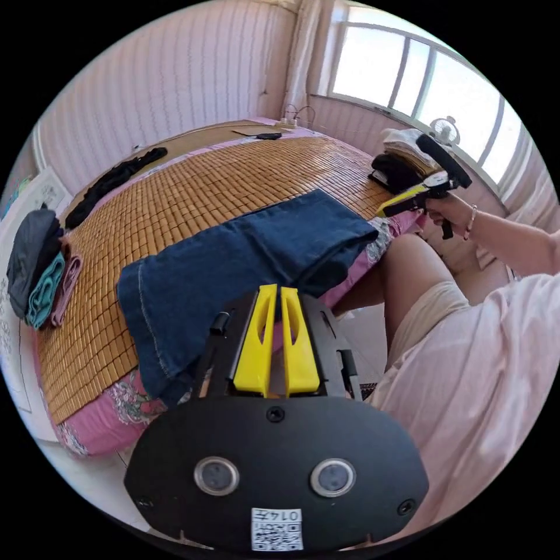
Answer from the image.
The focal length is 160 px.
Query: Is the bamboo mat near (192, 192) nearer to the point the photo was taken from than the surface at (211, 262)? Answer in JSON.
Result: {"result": false}
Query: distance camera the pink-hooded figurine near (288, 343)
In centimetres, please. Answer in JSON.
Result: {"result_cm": null}
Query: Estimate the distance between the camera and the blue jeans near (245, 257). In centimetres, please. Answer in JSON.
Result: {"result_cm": 37}
